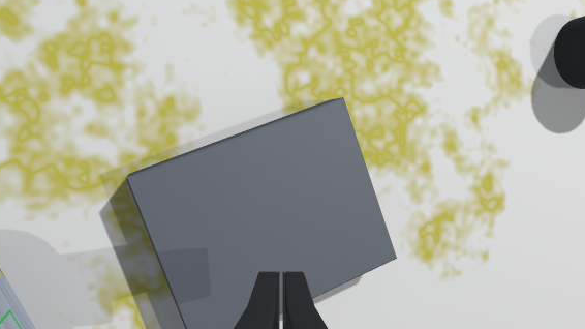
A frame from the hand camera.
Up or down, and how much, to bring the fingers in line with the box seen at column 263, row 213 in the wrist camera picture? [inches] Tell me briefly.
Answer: A correction of 0.7 in up.
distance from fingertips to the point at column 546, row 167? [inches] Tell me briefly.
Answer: Distance is 7.5 in.
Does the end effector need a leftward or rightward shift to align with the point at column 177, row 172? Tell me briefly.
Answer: Going by the photo, left.
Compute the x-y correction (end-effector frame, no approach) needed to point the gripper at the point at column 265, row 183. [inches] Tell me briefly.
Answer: You'd go 0.3 in left and 1.3 in up.
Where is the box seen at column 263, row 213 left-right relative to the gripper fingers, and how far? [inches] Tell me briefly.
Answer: Probably 0.3 in left.
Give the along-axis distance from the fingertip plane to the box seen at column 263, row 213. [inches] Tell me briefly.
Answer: Still 1.7 in.
